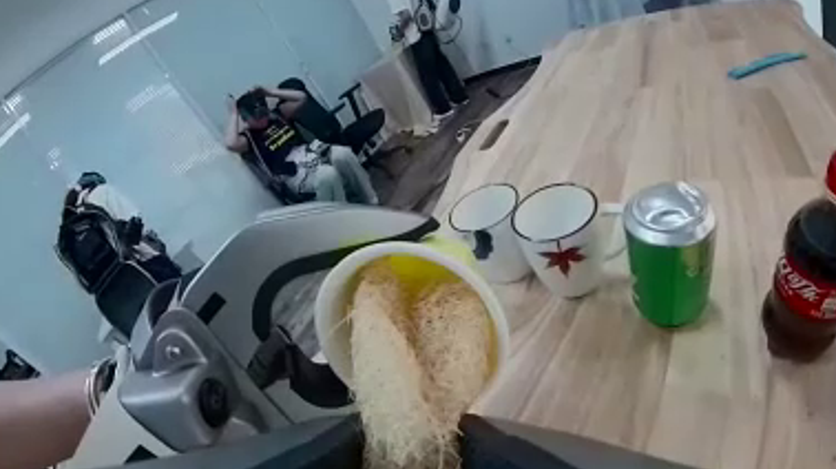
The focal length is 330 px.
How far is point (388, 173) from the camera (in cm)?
286.8
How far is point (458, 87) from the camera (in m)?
3.11
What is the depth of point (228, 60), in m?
2.41
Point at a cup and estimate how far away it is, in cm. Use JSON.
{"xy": [558, 217], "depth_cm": 27.4}
